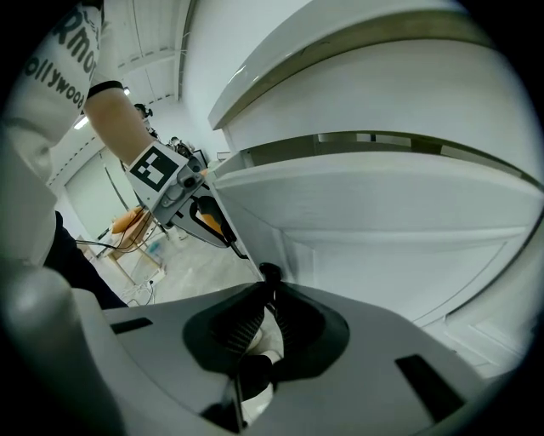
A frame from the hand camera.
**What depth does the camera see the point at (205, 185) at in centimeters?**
21 cm

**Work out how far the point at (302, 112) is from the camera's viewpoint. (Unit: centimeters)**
15 cm

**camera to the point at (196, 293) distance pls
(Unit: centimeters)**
73 cm

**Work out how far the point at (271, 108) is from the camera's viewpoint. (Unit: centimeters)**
18 cm

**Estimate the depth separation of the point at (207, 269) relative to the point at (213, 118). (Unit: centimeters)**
58 cm

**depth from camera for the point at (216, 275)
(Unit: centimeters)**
82 cm

